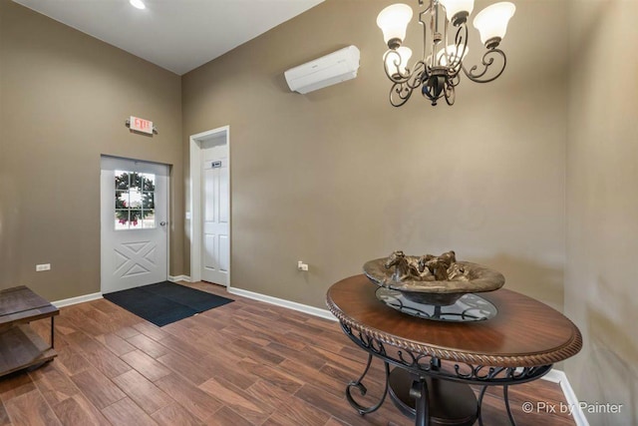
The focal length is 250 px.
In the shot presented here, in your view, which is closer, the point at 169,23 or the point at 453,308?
the point at 453,308

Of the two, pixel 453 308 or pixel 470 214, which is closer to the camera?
pixel 453 308

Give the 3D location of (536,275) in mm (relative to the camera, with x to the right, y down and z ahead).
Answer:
(1572, 453, 1803)

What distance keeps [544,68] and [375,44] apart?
4.50ft

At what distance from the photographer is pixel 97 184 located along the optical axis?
3316 mm

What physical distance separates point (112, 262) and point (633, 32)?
5127 mm

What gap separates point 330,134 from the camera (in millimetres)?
2699

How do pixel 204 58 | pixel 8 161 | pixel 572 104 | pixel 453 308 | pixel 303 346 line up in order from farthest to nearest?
1. pixel 204 58
2. pixel 8 161
3. pixel 303 346
4. pixel 572 104
5. pixel 453 308

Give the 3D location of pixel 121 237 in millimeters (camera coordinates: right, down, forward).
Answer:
(-2896, 365, 3656)

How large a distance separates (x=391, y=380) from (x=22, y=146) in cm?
433

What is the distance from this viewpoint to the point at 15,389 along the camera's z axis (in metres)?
1.62

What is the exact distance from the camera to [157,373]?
1.81 metres

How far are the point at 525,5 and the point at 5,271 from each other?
5395 millimetres

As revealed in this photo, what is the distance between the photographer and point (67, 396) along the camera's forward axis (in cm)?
157

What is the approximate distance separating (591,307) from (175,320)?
131 inches

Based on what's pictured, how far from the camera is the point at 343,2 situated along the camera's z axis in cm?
258

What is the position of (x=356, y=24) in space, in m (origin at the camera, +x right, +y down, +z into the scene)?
(0.37, -1.88, 2.50)

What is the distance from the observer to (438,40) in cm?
145

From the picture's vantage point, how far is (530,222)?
5.95ft

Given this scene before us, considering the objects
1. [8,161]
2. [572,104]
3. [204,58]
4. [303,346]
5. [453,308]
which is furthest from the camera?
[204,58]

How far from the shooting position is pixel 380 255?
7.89ft

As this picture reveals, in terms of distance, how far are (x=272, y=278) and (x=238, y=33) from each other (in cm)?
319

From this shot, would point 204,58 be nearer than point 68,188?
No
